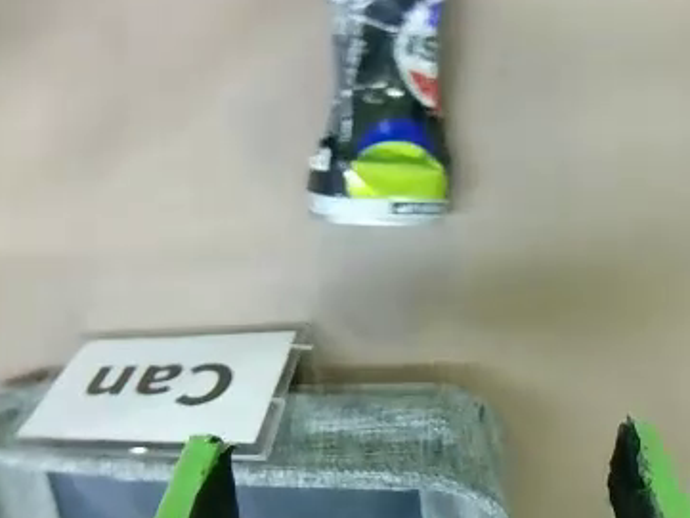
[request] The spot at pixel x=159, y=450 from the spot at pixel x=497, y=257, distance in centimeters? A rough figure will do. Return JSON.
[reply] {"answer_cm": 16}
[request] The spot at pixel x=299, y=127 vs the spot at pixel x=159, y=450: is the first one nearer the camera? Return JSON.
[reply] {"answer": false}
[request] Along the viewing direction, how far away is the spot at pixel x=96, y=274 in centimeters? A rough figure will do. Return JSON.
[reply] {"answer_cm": 33}
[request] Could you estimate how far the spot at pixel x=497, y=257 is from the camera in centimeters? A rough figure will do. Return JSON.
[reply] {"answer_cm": 29}
